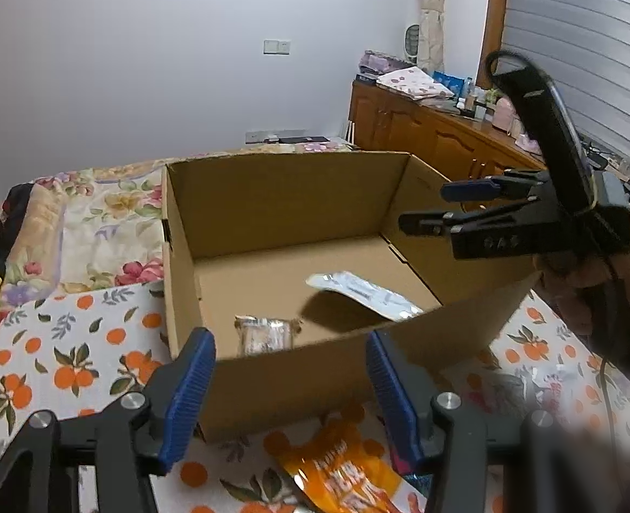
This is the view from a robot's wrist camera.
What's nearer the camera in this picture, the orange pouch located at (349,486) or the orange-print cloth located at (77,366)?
the orange pouch
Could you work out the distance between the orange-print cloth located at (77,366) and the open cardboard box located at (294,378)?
8 inches
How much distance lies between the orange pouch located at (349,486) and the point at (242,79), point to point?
81 inches
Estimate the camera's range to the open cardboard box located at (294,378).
7 inches
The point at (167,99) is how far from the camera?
64 inches
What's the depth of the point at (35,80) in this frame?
45 inches
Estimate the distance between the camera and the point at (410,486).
8 inches
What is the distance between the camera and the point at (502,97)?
55 inches
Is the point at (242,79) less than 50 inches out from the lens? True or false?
false
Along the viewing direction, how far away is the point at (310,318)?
13 inches
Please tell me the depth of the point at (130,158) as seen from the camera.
68 inches
